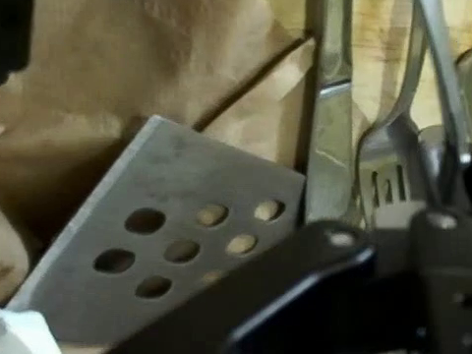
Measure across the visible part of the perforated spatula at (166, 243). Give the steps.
Physical span: about 8.9 cm
Opposite edges: (88, 346), (239, 149)
Span in pixels = sqrt((239 - 88)^2 + (346 - 149)^2) = 248 px
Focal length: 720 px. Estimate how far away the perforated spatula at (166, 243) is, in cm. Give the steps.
Distance = focal length * physical span / span in pixels = 720 * 8.9 / 248 = 25.8 cm
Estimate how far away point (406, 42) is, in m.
0.268
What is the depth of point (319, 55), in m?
0.247
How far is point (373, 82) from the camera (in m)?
0.271
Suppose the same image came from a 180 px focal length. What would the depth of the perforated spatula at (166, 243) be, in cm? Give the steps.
Distance = focal length * physical span / span in pixels = 180 * 8.9 / 248 = 6.5 cm
